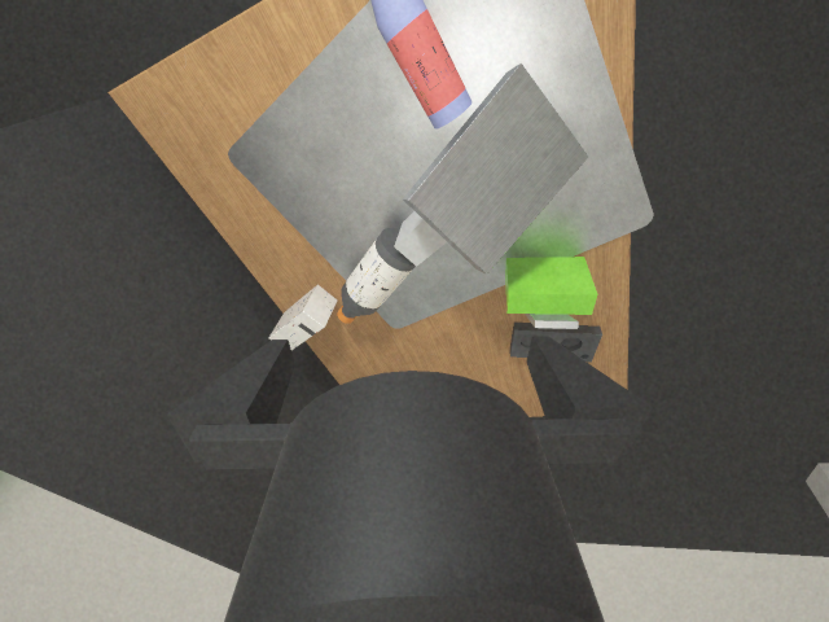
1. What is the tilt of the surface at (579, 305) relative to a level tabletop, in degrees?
0°
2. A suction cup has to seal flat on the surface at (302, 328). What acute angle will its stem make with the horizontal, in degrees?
90°
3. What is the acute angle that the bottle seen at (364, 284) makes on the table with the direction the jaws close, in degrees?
56°
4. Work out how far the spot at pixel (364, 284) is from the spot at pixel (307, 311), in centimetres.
12 cm
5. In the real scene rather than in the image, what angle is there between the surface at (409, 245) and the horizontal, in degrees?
1°
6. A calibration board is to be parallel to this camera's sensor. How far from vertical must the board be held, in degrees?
46°
